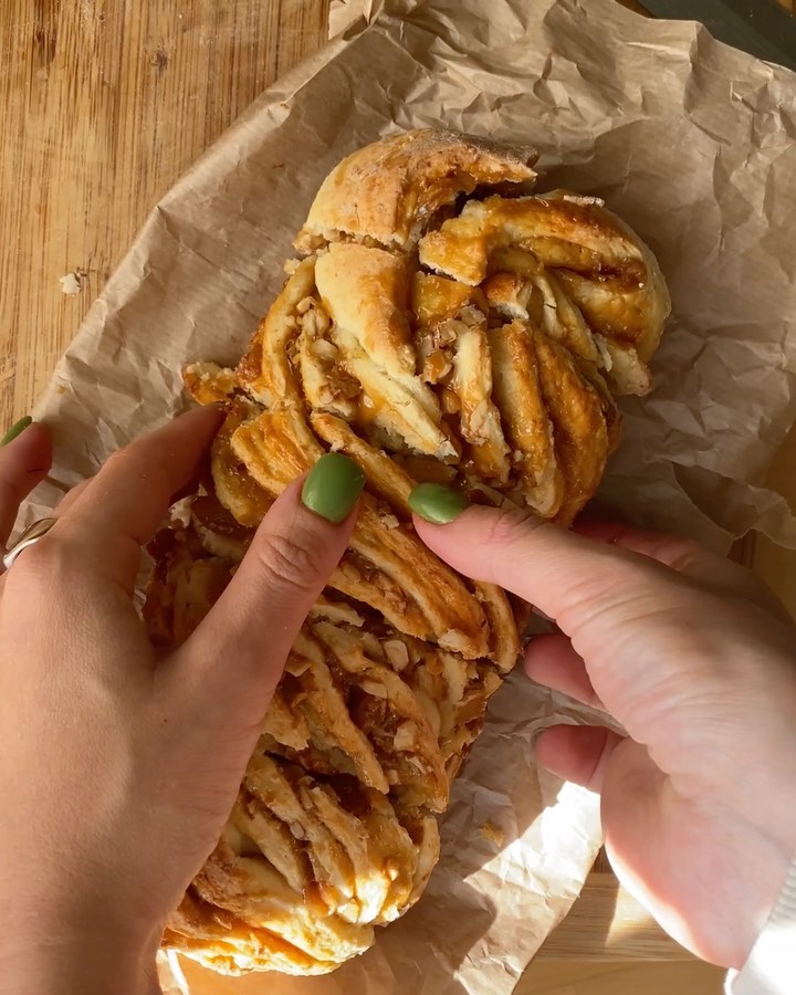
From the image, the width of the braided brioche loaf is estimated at 111 millimetres.
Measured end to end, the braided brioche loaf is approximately 260 millimetres.
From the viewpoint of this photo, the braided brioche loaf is 424 millimetres away.
